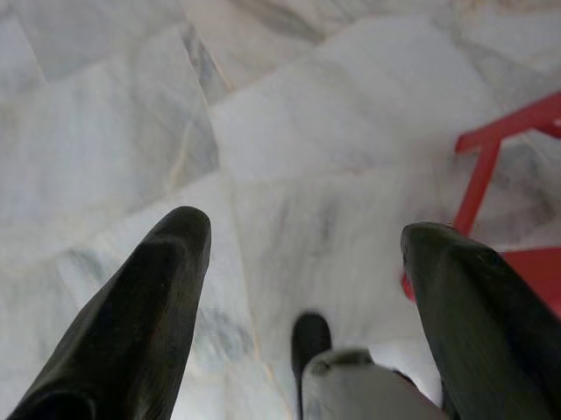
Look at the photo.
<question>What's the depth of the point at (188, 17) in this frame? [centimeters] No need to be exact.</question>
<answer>74 centimeters from the camera.</answer>
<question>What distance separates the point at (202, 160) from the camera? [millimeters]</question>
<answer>About 685 millimeters.</answer>
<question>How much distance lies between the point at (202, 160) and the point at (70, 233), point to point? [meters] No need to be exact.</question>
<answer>Around 0.29 meters, point to point.</answer>
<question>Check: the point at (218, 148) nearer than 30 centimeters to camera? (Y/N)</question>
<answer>N</answer>
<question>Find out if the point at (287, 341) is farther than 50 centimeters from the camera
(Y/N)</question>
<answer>Y</answer>
